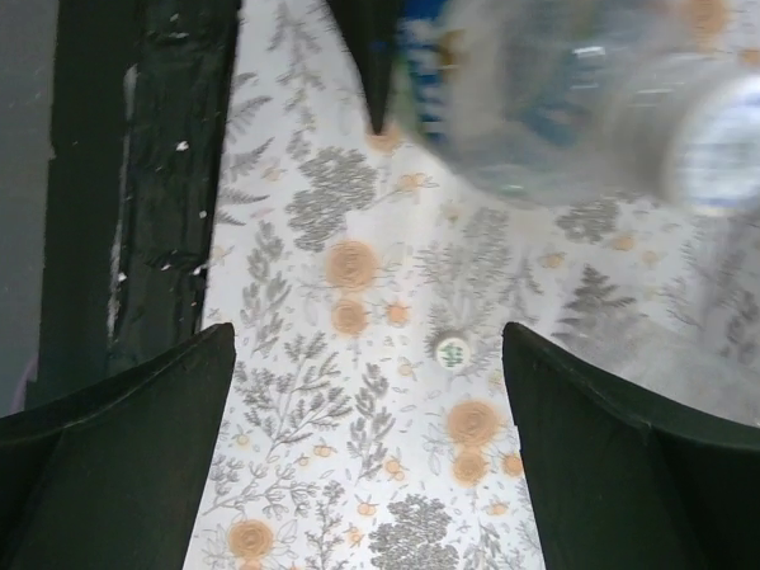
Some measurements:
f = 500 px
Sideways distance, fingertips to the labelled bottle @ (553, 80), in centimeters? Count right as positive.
4.6
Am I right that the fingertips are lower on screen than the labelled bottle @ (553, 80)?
yes
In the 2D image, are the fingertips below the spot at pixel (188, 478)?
no
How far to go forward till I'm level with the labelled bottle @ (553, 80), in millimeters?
33
